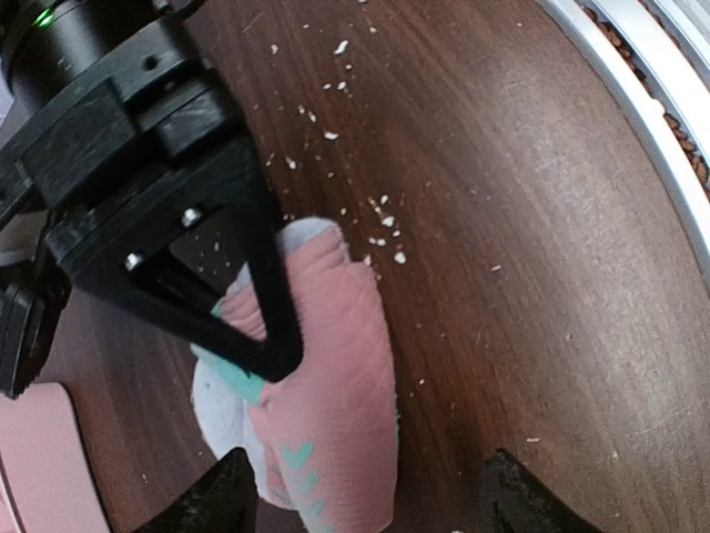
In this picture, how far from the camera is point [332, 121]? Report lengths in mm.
Close to 153 mm.
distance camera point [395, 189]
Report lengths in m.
I'd estimate 0.142 m.
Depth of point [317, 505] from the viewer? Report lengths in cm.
Roughly 10.6 cm from the viewpoint.
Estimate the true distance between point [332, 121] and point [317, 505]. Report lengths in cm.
14.9 cm
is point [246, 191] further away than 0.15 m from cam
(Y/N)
N
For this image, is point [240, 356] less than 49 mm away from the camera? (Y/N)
N
